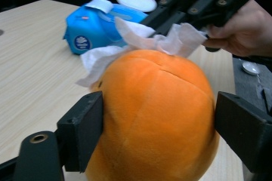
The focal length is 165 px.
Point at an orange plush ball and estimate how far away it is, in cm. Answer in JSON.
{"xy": [155, 116], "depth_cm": 8.3}
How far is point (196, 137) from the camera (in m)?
0.087
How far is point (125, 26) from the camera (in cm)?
11.6
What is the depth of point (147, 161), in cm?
8.1
